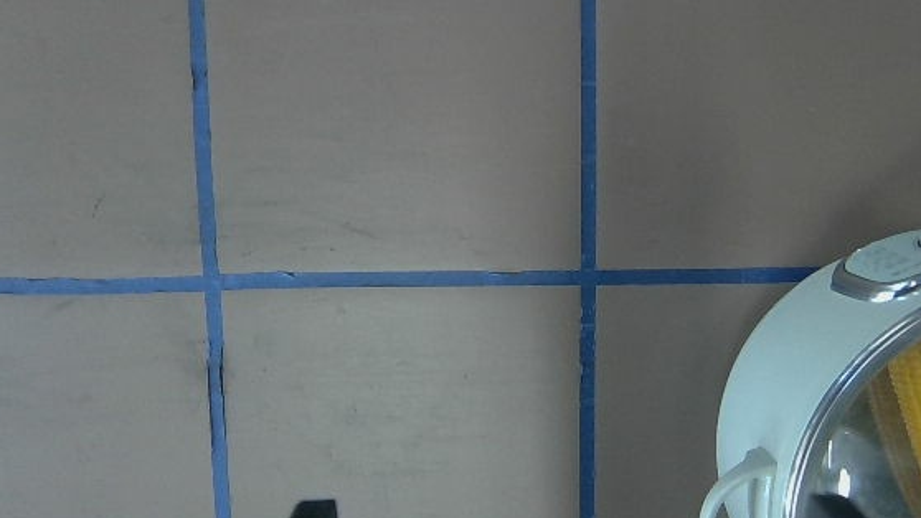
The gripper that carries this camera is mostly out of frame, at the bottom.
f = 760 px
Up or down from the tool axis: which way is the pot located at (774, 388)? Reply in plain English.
Move the gripper down.
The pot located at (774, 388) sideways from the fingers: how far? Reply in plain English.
Around 129 millimetres right.
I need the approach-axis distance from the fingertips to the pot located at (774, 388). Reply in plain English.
238 millimetres.
